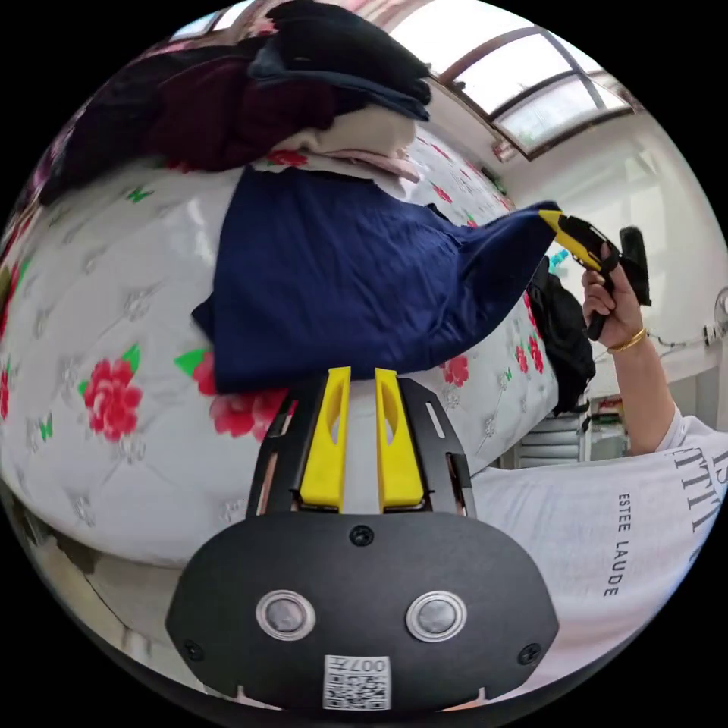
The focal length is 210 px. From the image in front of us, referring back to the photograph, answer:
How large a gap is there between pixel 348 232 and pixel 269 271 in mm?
166

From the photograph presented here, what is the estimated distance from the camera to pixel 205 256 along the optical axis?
21.9 cm

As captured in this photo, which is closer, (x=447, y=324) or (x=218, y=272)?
(x=218, y=272)

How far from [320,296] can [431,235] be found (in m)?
0.36

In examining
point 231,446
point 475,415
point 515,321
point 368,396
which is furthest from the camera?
point 515,321

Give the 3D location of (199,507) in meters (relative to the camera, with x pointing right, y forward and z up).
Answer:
(-0.184, 0.162, -0.151)

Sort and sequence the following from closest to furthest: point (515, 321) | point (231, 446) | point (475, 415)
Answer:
point (231, 446)
point (475, 415)
point (515, 321)

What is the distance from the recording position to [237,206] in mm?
241

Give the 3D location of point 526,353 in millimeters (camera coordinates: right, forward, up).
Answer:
(576, 646, 61)

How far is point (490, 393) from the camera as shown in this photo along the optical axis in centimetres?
45.0

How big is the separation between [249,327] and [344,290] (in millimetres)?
144

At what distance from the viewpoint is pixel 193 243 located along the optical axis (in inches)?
8.31

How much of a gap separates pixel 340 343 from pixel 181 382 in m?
0.20

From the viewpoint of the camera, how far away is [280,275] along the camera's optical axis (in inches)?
9.96

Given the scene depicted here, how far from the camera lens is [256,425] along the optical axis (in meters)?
0.22

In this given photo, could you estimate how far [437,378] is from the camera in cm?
36.7

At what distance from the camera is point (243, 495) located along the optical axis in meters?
0.19

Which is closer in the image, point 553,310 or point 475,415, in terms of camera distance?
point 475,415

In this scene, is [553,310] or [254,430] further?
[553,310]

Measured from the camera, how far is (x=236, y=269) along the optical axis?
22.9cm

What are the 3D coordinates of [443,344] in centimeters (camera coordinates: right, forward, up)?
(13.1, 35.3, 4.5)

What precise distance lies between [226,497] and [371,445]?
191 mm

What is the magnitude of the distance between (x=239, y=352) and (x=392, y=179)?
25.12 inches
